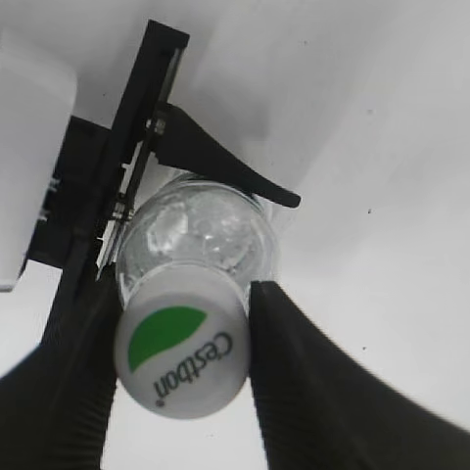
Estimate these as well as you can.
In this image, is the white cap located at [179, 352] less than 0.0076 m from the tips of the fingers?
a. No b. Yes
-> a
